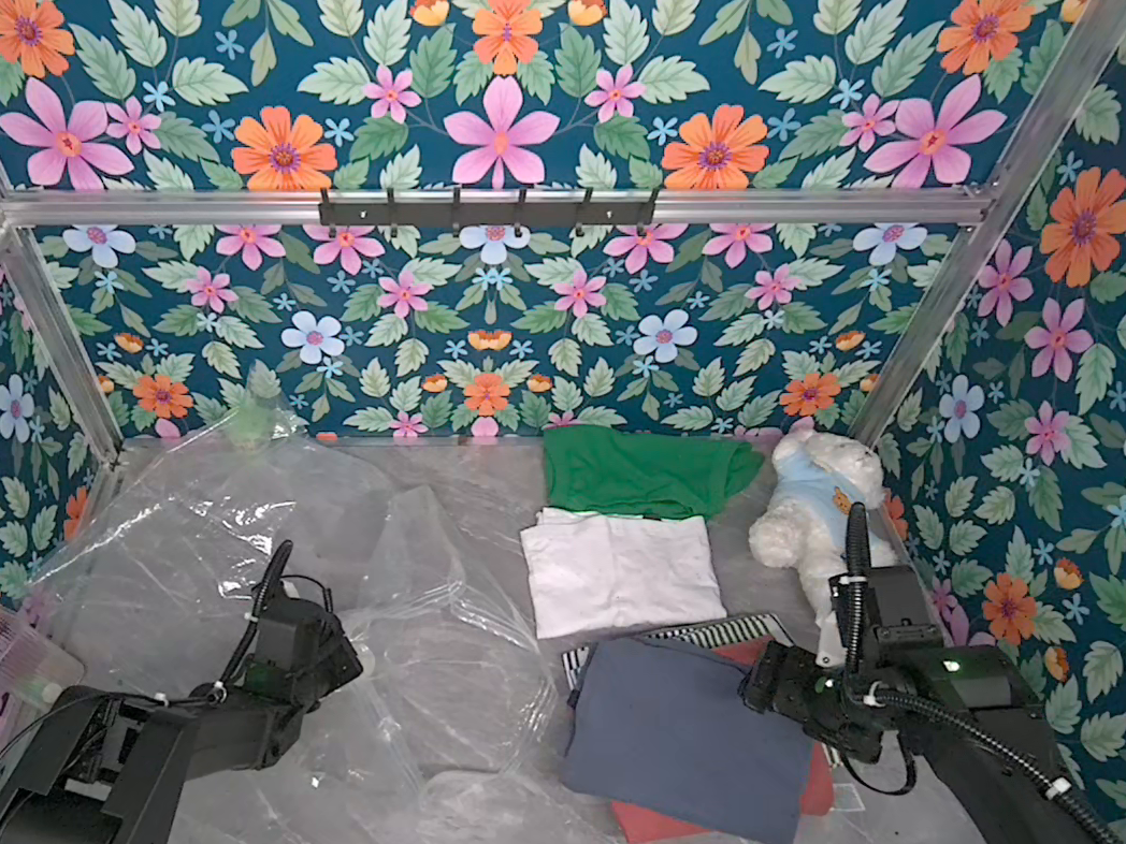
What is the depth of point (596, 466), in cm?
118.2
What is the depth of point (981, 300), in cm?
100.2
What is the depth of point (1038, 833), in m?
0.462
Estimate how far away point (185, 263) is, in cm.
102.4
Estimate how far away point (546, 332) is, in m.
1.113
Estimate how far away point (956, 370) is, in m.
1.051
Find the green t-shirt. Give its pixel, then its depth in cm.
(605, 469), 117.6 cm
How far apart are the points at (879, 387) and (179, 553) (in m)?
1.033
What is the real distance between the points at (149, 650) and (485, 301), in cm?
63.5
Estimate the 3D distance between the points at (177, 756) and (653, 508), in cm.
79.4
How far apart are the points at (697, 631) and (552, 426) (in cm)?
42.4
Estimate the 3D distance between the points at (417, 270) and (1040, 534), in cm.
81.5
